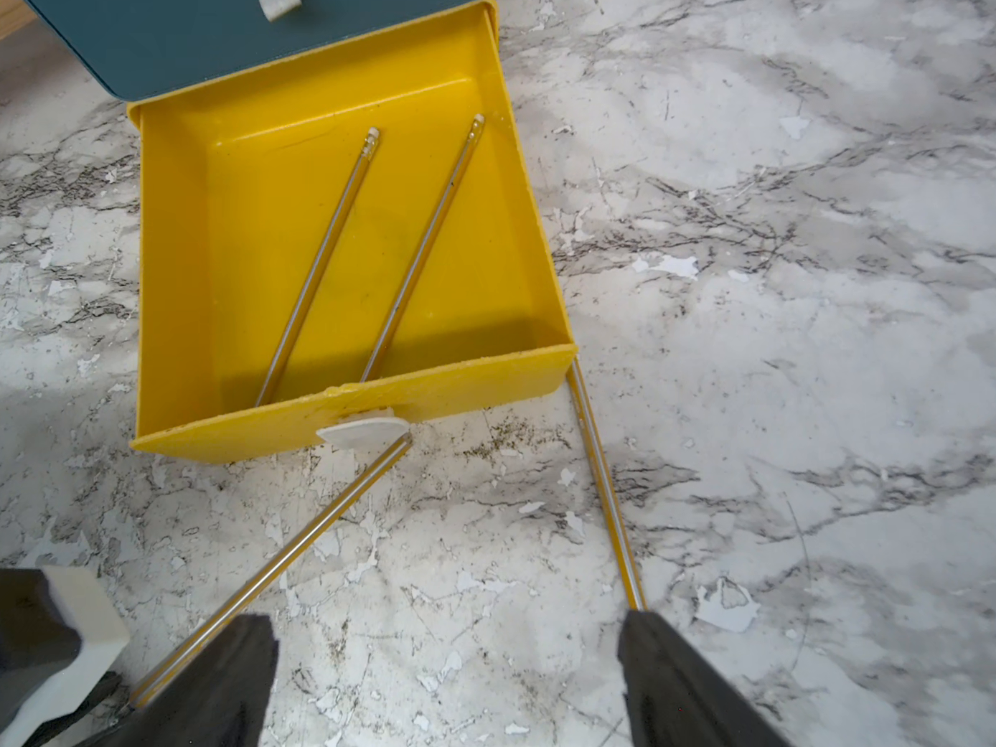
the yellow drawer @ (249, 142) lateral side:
left
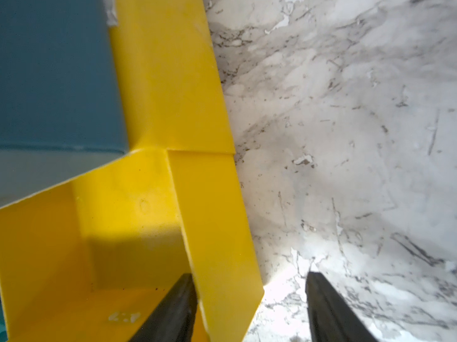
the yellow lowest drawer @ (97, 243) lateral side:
left
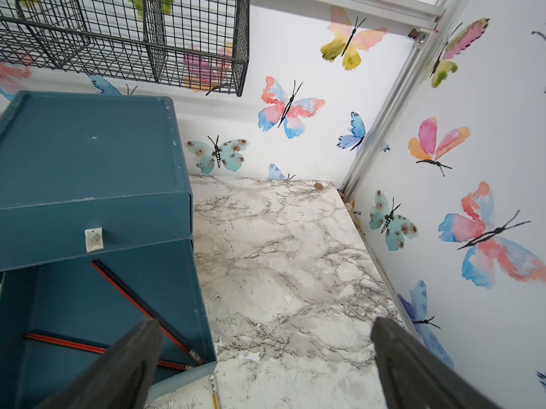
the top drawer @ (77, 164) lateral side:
left
